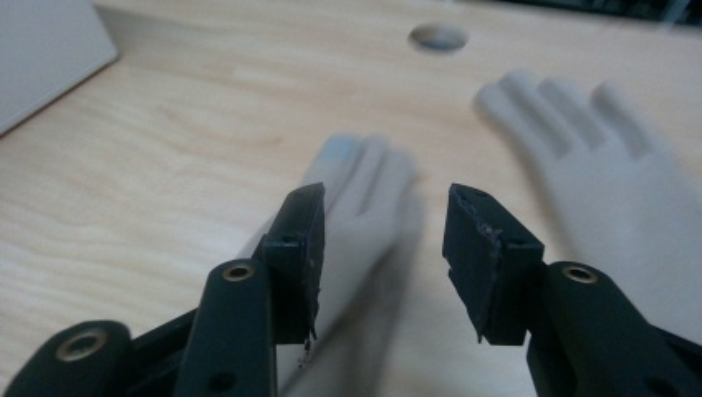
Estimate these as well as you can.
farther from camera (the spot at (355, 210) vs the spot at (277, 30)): The spot at (277, 30).
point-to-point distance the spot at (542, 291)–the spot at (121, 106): 28.2 centimeters.
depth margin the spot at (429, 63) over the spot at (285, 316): 21.0 centimeters.
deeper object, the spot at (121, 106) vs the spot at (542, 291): The spot at (121, 106).
